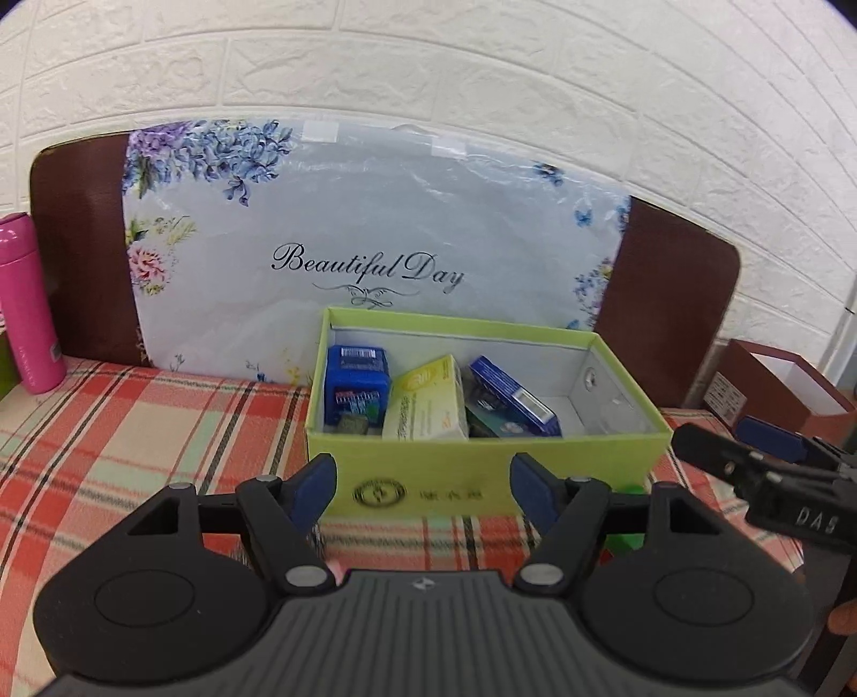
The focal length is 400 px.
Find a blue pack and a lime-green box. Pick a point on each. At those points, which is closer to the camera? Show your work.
Blue pack: at (355, 376), depth ≈ 33.4 cm
Lime-green box: at (614, 439), depth ≈ 25.8 cm
Comparison: 25.8 < 33.4
Answer: lime-green box
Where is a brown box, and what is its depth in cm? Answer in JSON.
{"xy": [760, 380], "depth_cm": 39.0}
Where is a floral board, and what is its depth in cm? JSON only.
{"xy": [260, 223], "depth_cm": 31.2}
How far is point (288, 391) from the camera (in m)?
0.385
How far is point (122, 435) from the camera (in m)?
0.281
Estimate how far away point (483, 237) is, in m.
0.341
